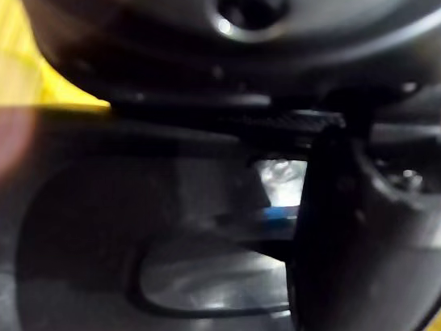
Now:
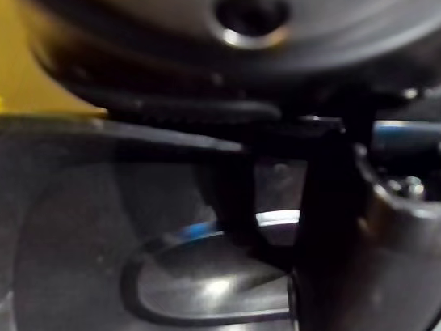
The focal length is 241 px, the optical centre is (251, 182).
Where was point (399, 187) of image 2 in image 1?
on the gripper
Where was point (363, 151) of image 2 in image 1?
on the gripper
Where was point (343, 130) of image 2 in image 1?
on the gripper
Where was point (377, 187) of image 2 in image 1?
on the gripper
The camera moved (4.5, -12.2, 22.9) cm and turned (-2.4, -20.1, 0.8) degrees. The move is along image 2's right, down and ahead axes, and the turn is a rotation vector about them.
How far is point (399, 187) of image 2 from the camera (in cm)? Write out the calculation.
Match in image 1: it moves with the camera, so can't triangulate
Depth by eye ≈ 4.7 cm
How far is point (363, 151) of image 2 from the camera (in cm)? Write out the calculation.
Match in image 1: it moves with the camera, so can't triangulate
Depth by eye ≈ 5.0 cm
